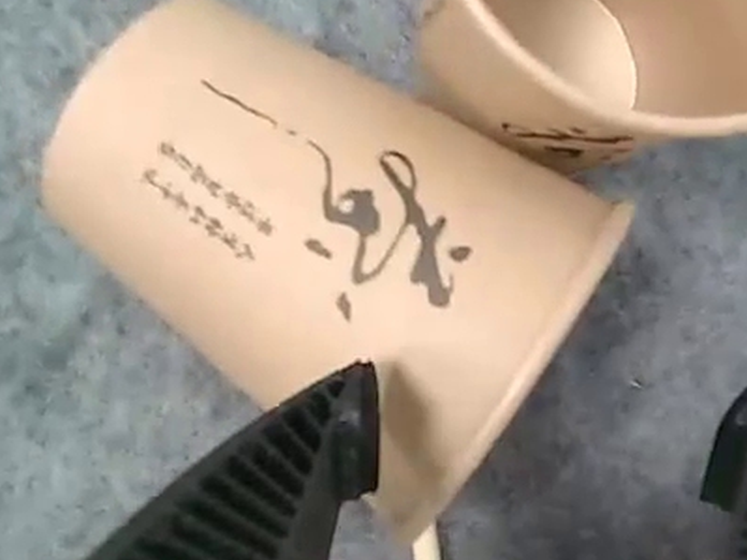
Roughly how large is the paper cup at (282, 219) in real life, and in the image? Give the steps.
Actual span ~ 9.9 cm
Edge pixels: (79, 87), (532, 383)
Apparent span = sqrt((532 - 79)**2 + (383 - 87)**2) = 541 px
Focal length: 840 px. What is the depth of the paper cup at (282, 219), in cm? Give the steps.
Depth = focal length * actual span / apparent span = 840 * 9.9 / 541 = 15.4 cm
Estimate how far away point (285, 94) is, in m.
0.155
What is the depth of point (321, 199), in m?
0.146
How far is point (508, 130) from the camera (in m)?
0.157
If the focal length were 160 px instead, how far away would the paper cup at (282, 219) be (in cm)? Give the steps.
Depth = focal length * actual span / apparent span = 160 * 9.9 / 541 = 2.9 cm
